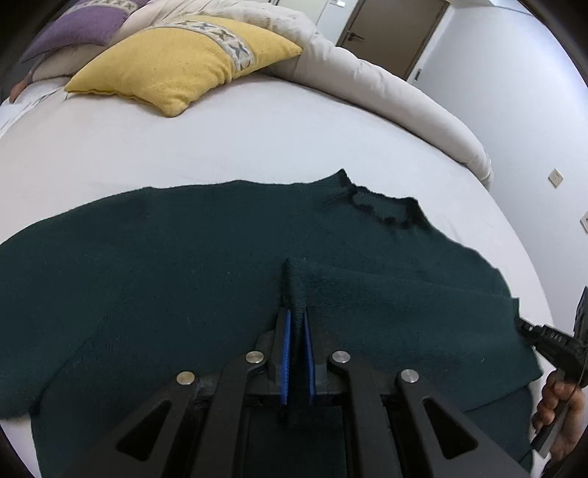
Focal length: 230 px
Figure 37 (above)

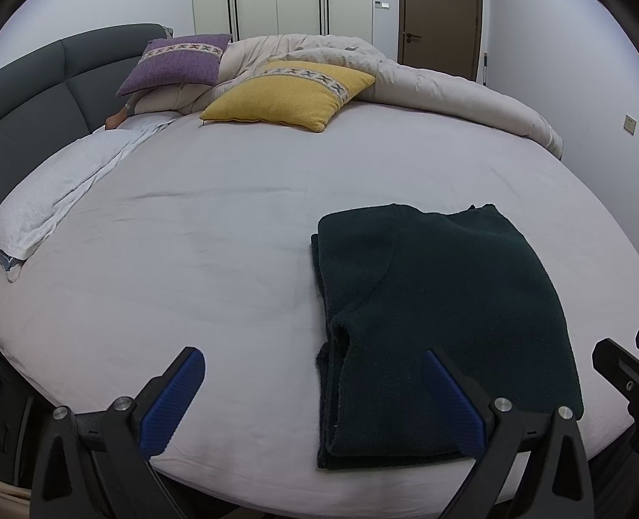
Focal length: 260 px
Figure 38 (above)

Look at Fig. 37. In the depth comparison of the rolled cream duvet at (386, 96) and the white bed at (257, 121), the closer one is the white bed.
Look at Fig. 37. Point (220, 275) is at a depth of 11.2 centimetres.
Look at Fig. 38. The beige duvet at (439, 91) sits 63.6 centimetres from the camera.
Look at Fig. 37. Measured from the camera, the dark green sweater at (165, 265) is 10.3 centimetres away.
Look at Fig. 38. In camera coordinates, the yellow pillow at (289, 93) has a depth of 55.4 centimetres.
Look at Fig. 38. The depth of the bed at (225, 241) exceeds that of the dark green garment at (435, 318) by 11.2 centimetres.
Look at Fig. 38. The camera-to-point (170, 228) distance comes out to 30.6 centimetres.
